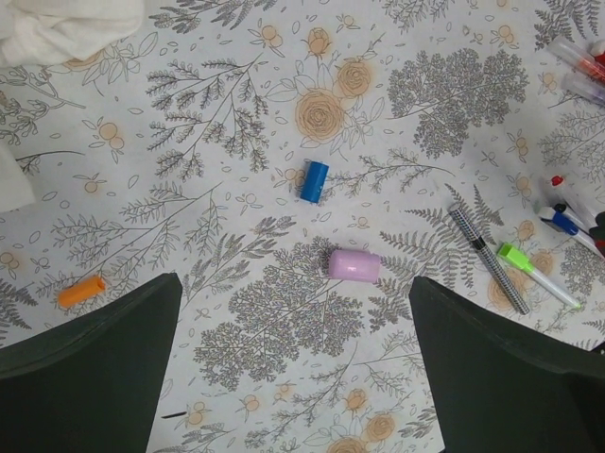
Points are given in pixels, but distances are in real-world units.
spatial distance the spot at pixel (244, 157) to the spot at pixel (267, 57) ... 0.077 meters.
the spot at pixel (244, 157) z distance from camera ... 0.314 meters.
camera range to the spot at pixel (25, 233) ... 0.289 meters.
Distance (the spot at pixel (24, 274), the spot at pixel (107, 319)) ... 0.250 meters.
